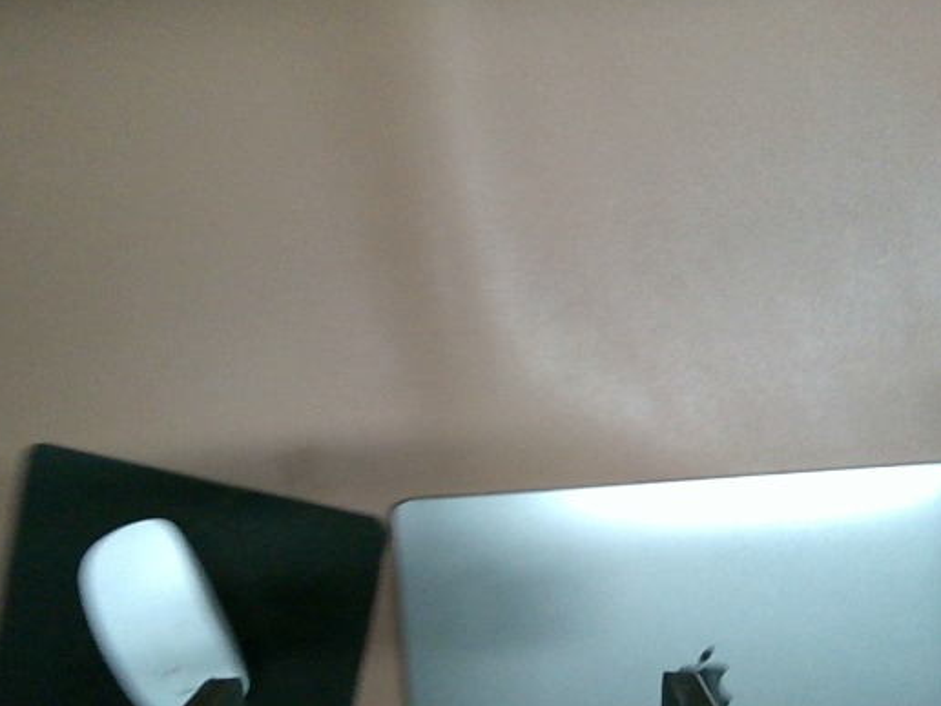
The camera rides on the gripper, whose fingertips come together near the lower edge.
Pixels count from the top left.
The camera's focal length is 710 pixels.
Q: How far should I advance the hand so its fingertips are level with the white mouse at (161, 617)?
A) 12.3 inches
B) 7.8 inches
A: B
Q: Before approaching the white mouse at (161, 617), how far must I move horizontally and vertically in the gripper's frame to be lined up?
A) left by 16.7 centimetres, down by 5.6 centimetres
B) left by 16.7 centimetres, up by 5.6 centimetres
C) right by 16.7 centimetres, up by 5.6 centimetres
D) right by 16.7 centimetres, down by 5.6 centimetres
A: A
